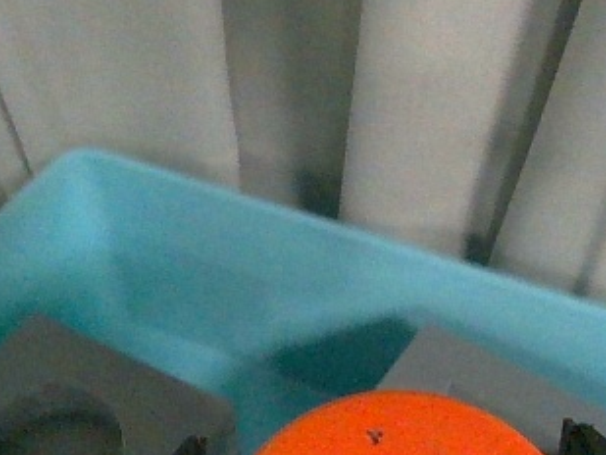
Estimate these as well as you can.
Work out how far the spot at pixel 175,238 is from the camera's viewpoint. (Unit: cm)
34.6 cm
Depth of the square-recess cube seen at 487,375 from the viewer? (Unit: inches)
10.8 in
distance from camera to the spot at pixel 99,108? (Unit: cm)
34.1 cm
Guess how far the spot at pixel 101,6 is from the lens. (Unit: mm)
300 mm
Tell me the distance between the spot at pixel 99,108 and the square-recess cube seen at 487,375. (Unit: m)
0.197 m
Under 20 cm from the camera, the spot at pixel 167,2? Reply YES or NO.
NO
